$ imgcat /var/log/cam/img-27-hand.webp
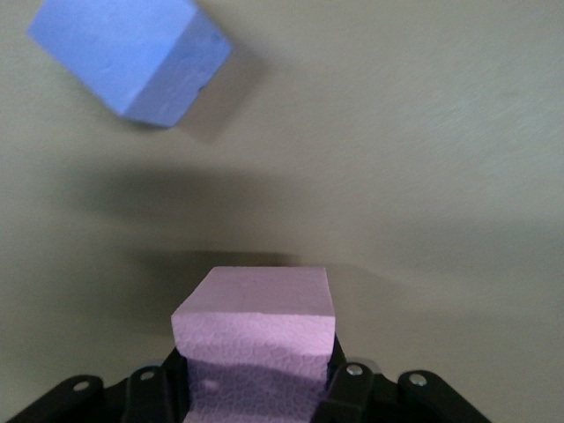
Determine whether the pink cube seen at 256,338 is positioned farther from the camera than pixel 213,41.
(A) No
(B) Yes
A
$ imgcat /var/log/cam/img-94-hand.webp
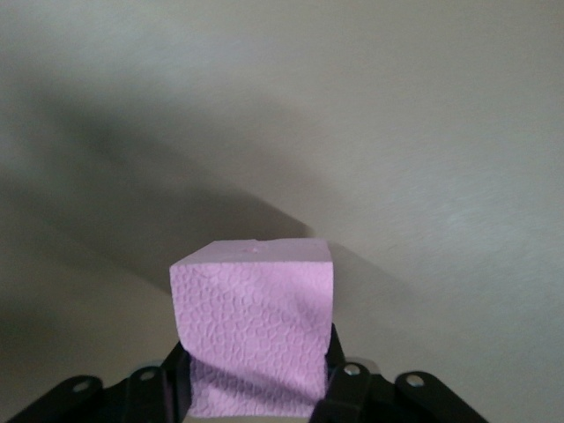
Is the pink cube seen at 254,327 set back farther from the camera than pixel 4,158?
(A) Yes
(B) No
B
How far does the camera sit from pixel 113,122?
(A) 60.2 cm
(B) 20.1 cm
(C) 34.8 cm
B
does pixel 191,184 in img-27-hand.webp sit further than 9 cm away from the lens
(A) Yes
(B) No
A
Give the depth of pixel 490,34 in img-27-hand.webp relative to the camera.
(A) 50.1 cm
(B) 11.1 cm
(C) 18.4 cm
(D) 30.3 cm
C
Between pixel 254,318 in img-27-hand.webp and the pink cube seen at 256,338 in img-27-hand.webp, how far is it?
0.8 cm
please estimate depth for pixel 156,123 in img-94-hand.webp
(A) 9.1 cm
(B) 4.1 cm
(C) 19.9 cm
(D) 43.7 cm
C
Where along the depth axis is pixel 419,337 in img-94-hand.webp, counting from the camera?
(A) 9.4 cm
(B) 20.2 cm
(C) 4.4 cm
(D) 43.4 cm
B
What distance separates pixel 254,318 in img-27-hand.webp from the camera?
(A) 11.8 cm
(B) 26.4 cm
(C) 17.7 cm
A
